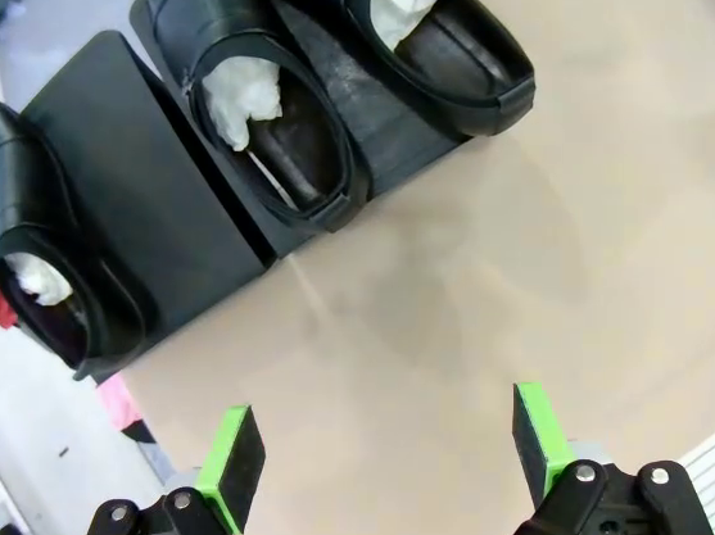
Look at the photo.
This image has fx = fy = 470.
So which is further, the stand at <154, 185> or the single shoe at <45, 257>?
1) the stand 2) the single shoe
1

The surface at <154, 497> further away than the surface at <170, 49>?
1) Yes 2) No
1

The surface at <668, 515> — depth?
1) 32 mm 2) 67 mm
2

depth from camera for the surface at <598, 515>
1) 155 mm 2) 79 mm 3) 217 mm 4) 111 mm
2

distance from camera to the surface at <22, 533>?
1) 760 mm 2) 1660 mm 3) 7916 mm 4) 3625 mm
2

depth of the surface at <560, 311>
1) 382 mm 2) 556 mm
1

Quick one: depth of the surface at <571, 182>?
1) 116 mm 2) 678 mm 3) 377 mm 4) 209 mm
3

